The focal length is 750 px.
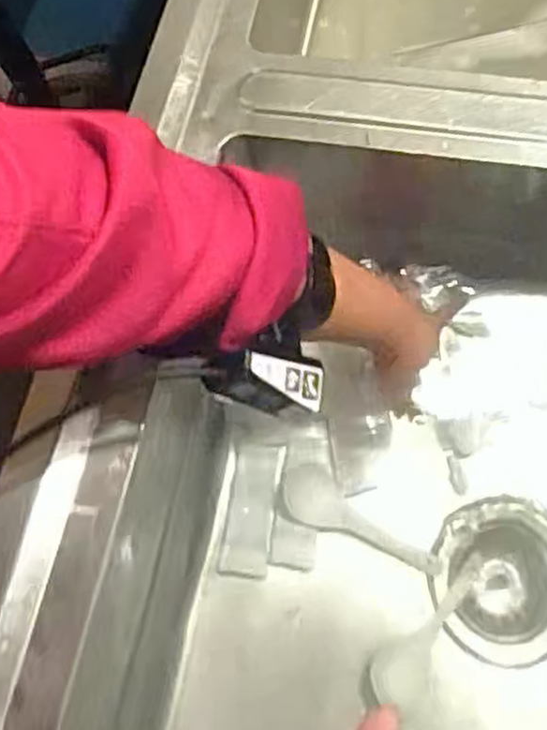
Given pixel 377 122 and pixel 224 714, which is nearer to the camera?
pixel 377 122

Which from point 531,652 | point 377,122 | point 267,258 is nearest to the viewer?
point 267,258

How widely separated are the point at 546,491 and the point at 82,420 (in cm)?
39.2

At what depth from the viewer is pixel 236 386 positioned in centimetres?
40.2

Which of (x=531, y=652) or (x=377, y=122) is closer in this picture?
(x=377, y=122)

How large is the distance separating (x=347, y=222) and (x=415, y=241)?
65 mm

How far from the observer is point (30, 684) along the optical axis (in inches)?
17.24

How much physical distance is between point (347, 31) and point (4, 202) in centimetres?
66.9

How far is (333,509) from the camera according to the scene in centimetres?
65.7

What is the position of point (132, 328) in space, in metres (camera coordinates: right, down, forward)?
(-0.059, -0.019, 0.338)

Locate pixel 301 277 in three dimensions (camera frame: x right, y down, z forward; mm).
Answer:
(15, -47, 391)

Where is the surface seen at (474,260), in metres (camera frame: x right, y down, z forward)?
(0.180, -0.093, 0.648)

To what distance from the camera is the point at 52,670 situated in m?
0.441

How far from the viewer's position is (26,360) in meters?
0.332

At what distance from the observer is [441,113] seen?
20.10 inches

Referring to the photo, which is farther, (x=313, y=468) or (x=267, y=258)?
(x=313, y=468)

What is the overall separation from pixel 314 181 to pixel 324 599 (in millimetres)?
324

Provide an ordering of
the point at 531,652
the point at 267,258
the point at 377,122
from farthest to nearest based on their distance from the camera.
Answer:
the point at 531,652
the point at 377,122
the point at 267,258

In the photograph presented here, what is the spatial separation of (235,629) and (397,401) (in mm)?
211

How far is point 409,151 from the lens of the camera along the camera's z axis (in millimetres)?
507

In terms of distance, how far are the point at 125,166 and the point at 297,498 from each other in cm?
40.3

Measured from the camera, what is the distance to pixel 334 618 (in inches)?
24.93

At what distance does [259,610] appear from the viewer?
0.637 meters
